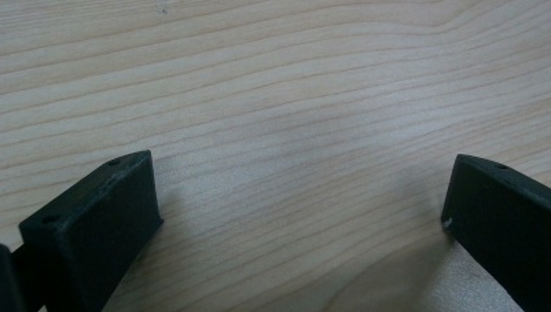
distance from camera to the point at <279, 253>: 3.8in
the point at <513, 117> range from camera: 4.7in
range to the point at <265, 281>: 3.6in
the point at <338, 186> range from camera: 4.1in
